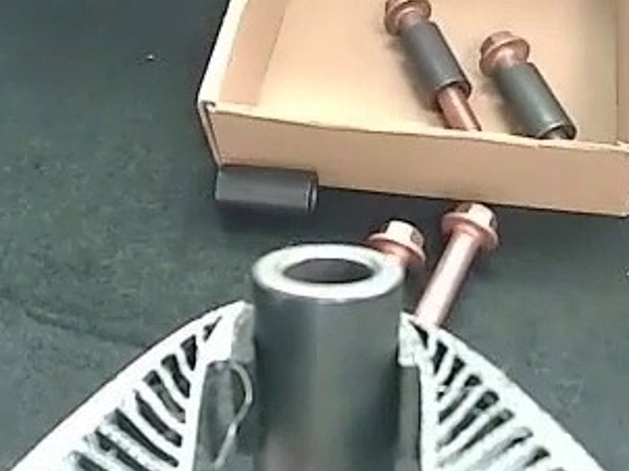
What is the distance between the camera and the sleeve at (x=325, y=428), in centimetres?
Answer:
~12.5 cm
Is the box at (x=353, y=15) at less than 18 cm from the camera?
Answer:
no
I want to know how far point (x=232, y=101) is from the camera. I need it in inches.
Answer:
~14.2 in
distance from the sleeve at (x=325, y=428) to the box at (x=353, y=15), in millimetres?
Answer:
~315 mm
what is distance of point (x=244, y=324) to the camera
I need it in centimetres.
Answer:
~12.9 cm
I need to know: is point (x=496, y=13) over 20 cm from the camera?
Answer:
yes
